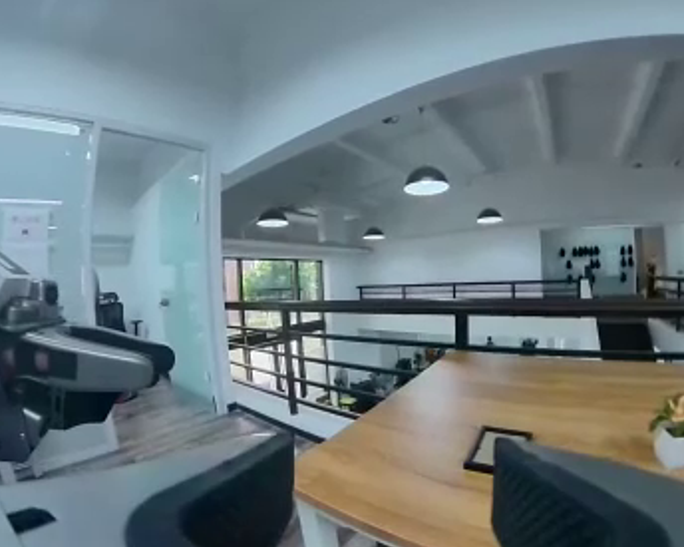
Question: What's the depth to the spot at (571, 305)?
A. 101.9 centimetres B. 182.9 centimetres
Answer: A

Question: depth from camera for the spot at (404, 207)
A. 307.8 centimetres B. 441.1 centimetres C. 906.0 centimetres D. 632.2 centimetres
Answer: D

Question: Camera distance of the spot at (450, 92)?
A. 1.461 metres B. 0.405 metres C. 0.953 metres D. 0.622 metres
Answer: A

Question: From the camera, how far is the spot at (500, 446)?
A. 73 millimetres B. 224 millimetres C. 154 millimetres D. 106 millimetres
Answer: A

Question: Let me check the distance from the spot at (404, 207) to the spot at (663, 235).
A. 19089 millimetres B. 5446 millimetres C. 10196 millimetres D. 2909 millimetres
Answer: B

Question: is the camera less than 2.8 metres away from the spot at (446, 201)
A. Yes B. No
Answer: B

